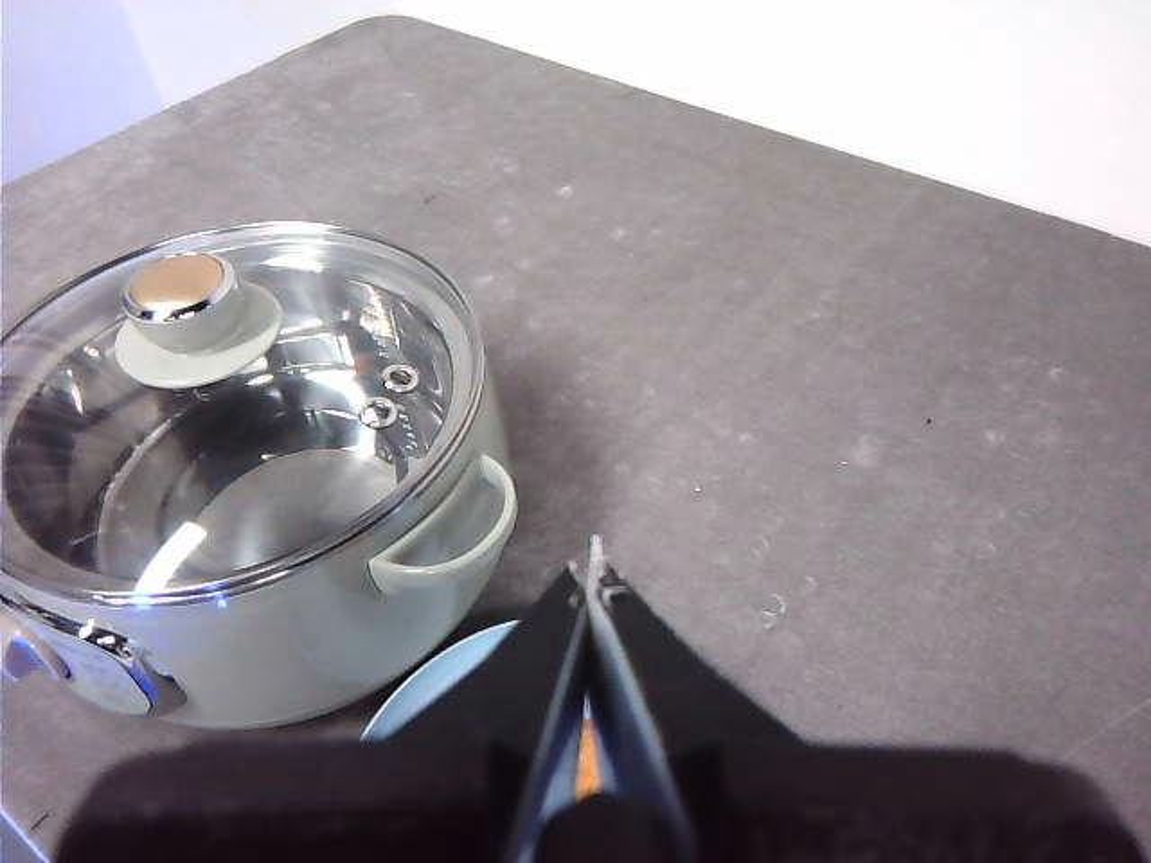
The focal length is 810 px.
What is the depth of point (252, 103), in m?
0.841
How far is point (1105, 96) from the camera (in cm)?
61.8
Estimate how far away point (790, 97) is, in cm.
77.1
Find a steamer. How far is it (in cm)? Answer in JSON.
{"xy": [315, 621], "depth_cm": 33.0}
